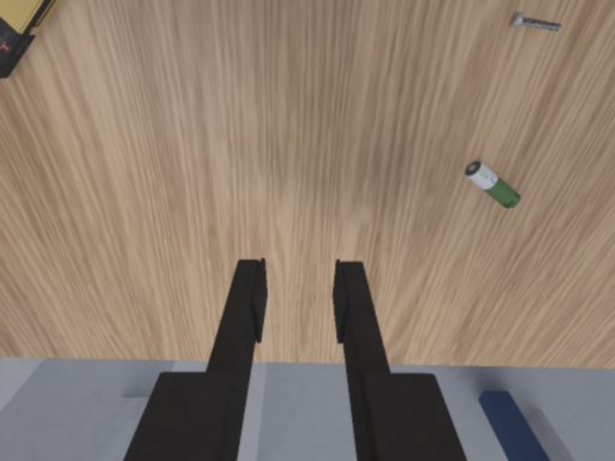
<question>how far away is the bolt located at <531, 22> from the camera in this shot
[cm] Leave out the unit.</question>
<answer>18.0</answer>
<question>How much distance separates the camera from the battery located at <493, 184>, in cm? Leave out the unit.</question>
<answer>22.7</answer>
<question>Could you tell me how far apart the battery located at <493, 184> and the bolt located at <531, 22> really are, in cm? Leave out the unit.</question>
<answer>10.3</answer>
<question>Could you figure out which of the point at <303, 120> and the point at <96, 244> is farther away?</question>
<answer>point at <96, 244></answer>
